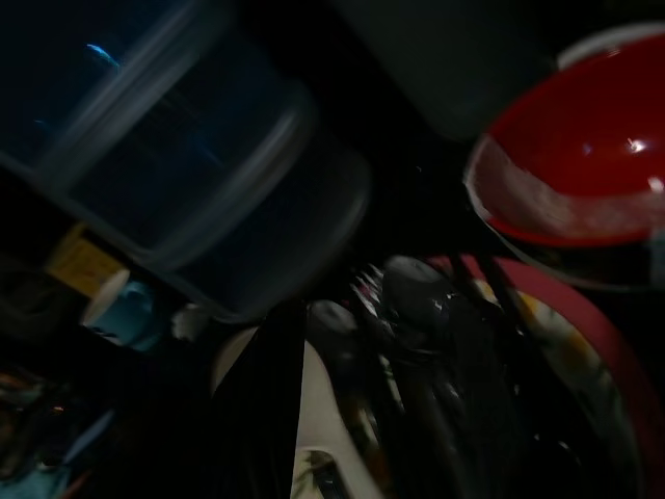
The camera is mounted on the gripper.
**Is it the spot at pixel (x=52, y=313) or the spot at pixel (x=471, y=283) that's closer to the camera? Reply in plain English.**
It's the spot at pixel (x=471, y=283).

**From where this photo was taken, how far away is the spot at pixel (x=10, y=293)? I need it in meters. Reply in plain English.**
Around 0.534 m.

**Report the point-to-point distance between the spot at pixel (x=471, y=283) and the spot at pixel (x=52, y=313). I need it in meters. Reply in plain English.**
Somewhere around 0.557 m.

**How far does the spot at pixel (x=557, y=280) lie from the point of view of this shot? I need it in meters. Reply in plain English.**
0.198 m, roughly.

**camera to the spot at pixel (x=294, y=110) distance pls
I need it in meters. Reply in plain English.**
Around 0.337 m.

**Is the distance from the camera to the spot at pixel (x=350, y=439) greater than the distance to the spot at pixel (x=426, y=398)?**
Yep

